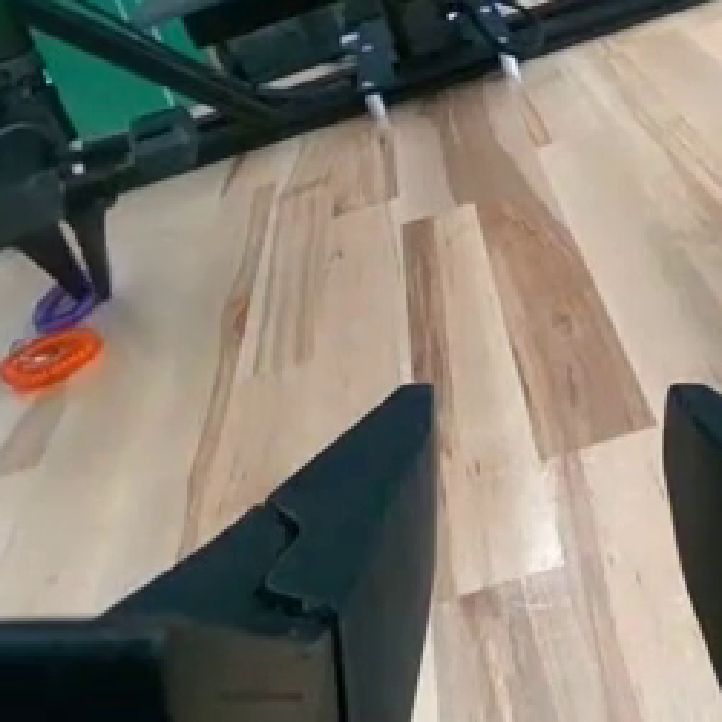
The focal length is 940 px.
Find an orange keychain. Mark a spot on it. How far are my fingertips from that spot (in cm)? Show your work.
Where the fingertips would meet: pixel (567, 423), depth ~ 10.9 cm
Orange keychain: pixel (41, 363), depth ~ 50.6 cm
Forward = object depth - fingertip depth = 50.6 - 10.9 = 39.7 cm
Right of the fingertips ~ -24.7 cm
Down from the fingertips ~ 3.6 cm
Distance = sqrt(forward**2 + right**2 + down**2) = sqrt(39.7**2 + (-24.7)**2 + 3.6**2) = 46.9 cm
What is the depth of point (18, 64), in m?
0.474
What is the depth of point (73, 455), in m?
0.431
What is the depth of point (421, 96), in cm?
72.5
